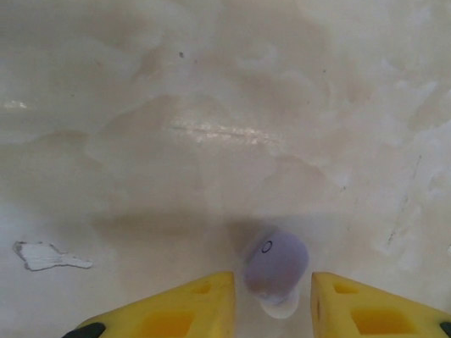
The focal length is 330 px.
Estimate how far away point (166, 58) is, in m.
0.083
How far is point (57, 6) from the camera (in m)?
0.072
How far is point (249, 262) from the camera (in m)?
0.102
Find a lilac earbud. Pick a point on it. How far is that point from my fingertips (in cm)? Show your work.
Where the fingertips would meet: pixel (273, 288), depth: about 9.3 cm
Lilac earbud: pixel (275, 267), depth: about 9.4 cm
Forward = object depth - fingertip depth = 9.4 - 9.3 = 0.1 cm
Right of the fingertips: about 0.1 cm
Down from the fingertips: about -0.6 cm
Distance = sqrt(forward^2 + right^2 + down^2) = sqrt(0.1^2 + 0.1^2 + (-0.6)^2) = 0.6 cm
